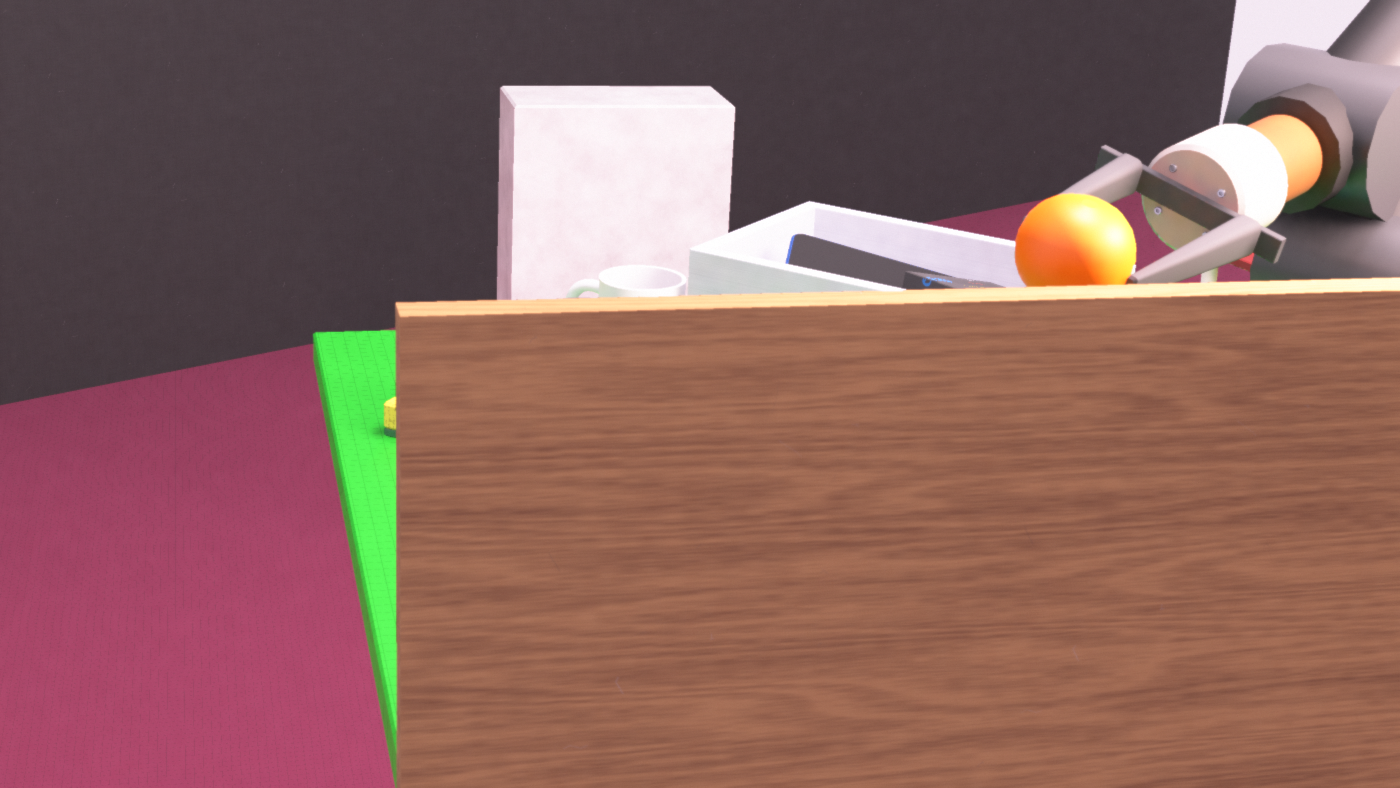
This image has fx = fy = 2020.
**Question:** I want the one farther from the camera, the spot at pixel <351, 464> or the spot at pixel <1149, 204>.
**Answer:** spot at pixel <351, 464>

**Question:** I want the one farther from the camera, the spot at pixel <637, 290> or the spot at pixel <375, 761>.
**Answer:** spot at pixel <375, 761>

**Question:** I want the one farther from the camera, the spot at pixel <1233, 172> or the spot at pixel <79, 146>.
**Answer:** spot at pixel <79, 146>

**Question:** Next, the distance between the spot at pixel <1233, 172> and the spot at pixel <375, 761>. Answer in meters. Number only.
**Answer:** 1.98

